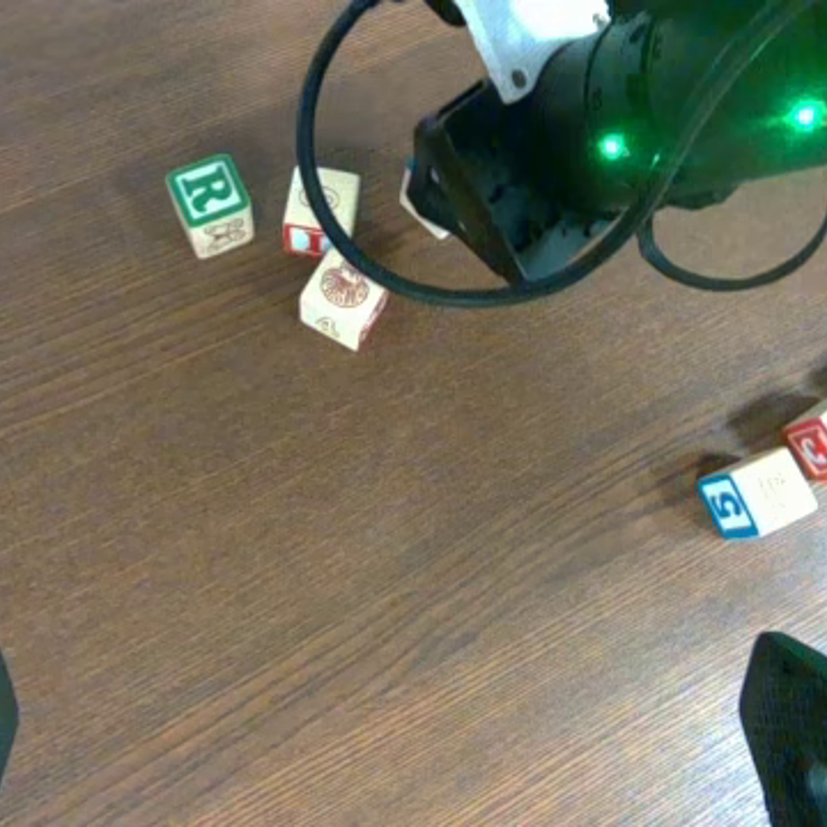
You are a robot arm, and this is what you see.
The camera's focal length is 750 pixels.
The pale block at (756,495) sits 272 mm from the gripper's fingertips.
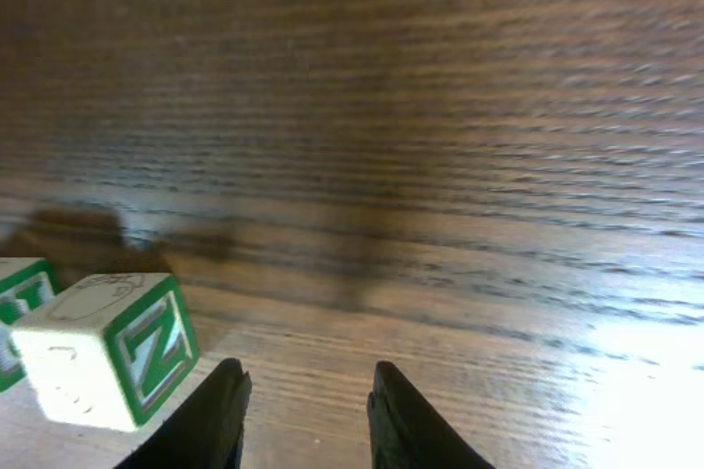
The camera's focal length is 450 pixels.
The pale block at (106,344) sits 45 mm from the gripper's fingertips.
